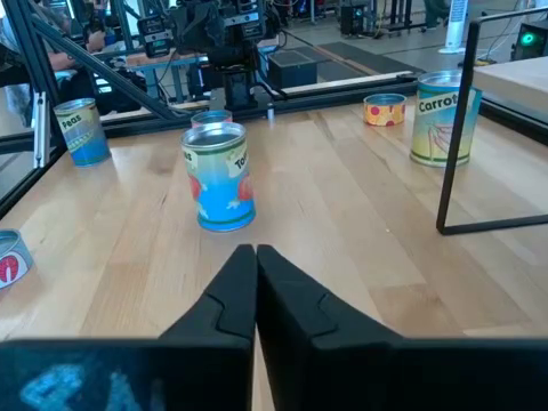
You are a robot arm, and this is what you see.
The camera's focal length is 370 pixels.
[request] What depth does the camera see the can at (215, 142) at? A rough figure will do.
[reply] 365 mm
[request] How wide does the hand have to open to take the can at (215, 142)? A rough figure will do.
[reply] 59 mm
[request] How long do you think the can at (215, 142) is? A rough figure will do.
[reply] 115 mm
